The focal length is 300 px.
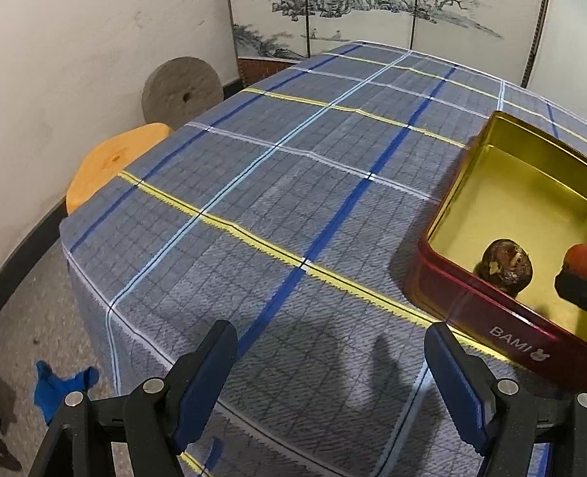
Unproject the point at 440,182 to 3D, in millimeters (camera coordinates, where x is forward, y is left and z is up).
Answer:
(247, -132, 51)

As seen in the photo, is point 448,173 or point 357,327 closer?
point 357,327

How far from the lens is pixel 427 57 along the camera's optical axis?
49.6cm

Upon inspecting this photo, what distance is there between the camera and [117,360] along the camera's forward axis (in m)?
0.169

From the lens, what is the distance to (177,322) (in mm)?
183

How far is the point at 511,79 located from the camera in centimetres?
64.8

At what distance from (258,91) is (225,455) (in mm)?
425

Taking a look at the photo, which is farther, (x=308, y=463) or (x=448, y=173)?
(x=448, y=173)

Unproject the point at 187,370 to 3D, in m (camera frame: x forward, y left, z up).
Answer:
(0.080, 0.033, -0.039)

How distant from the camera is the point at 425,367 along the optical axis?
0.495 feet

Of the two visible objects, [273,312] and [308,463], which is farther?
[273,312]

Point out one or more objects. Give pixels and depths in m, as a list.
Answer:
- brown fruit (504, 263): 0.162 m
- tomato (585, 261): 0.114 m
- grey stone wheel (181, 91): 1.310 m
- tin (490, 329): 0.136 m
- orange stool (108, 162): 0.630 m

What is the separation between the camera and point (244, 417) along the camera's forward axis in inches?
5.58

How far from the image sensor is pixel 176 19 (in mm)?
1128

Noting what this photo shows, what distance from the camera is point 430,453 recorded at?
0.117m

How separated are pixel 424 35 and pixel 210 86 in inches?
42.41

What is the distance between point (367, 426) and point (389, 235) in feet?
0.442

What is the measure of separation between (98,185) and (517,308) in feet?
2.432
